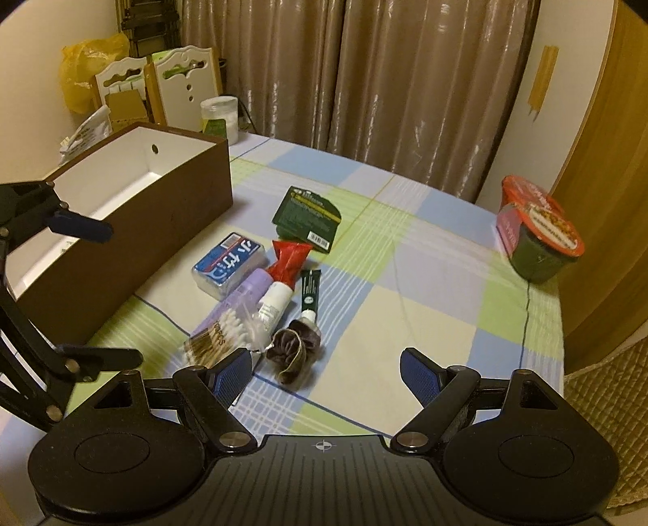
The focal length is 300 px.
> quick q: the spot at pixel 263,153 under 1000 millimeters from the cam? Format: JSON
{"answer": true}
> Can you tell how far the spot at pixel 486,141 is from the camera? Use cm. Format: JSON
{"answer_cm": 111.0}
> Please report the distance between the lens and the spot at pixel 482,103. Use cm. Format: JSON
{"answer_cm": 101.1}
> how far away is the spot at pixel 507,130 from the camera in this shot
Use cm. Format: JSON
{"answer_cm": 96.5}
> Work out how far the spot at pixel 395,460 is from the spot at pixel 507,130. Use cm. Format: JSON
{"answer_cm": 134.7}
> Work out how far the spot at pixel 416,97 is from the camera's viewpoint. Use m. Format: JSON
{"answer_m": 1.173}
